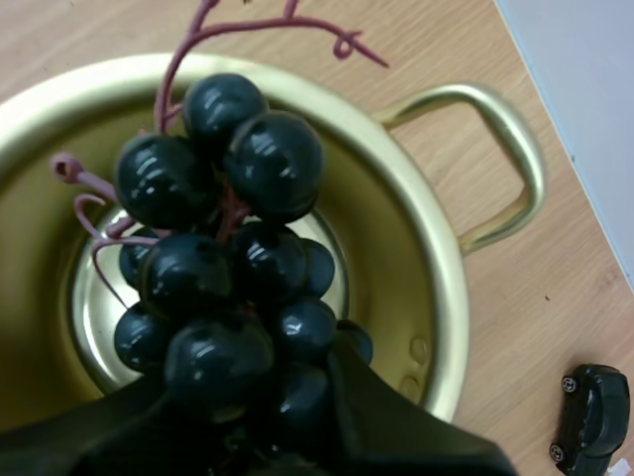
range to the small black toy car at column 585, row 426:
21.2 cm
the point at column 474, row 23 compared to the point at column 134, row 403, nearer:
The point at column 134, row 403
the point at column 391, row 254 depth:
14.4 cm
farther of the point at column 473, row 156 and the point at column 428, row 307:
The point at column 473, row 156
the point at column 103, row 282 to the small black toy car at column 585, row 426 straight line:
26.0 cm
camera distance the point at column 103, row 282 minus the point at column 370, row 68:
-2.7 cm
